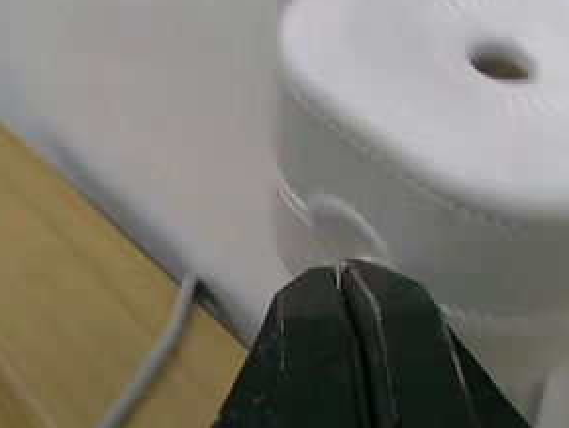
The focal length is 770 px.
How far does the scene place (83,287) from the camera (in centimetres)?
49.1

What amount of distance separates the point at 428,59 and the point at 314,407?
0.057 metres

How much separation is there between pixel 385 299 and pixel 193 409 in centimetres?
35.1

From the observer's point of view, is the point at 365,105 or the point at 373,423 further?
the point at 365,105

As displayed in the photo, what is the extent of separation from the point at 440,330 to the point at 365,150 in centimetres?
3.0

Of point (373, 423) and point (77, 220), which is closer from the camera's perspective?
point (373, 423)

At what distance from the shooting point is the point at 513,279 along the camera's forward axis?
0.094 meters

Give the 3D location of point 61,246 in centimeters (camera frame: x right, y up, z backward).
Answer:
(-15.4, -2.3, -52.7)

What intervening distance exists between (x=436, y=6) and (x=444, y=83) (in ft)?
0.058

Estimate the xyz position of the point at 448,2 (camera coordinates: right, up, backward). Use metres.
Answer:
(0.024, 0.031, -0.114)

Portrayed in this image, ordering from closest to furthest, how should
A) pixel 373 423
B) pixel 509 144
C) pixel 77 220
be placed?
pixel 373 423 → pixel 509 144 → pixel 77 220

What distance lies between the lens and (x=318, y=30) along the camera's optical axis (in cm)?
11.0

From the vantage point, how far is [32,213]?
55.7cm

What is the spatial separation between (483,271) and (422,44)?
0.113 feet

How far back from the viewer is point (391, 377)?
0.069m

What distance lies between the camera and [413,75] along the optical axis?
10.3cm

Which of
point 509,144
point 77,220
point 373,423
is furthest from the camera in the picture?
point 77,220

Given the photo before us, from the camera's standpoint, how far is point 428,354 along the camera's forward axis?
2.83 inches

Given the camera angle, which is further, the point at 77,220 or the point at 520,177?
the point at 77,220

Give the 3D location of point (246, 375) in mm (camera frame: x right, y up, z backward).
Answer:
(-4, -16, -73)

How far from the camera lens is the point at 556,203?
3.47 inches

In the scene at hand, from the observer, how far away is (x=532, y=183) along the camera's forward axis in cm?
8.9

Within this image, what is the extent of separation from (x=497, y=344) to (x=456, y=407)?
31 mm
